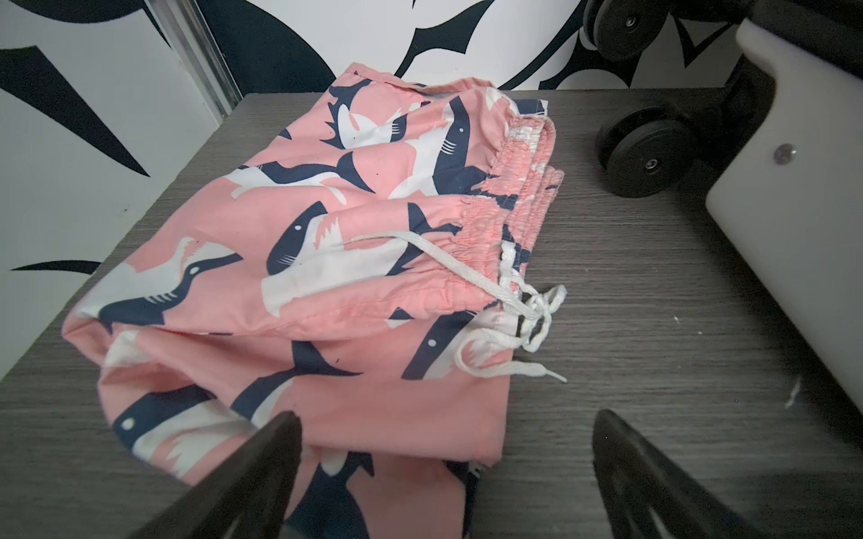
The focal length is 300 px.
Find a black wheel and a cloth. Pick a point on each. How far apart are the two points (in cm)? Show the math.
Black wheel: pixel (654, 154), depth ≈ 21.6 cm
Cloth: pixel (256, 315), depth ≈ 14.9 cm
Gap in the image plane ≈ 26.3 cm
Depth gap = 21.6 - 14.9 = 6.7 cm
Straight-line distance = √(gap in the image plane² + depth gap²) = √(26.3² + 6.7²) = 27.1 cm
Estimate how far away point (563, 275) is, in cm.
20.2
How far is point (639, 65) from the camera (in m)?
0.382
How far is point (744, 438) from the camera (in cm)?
14.2
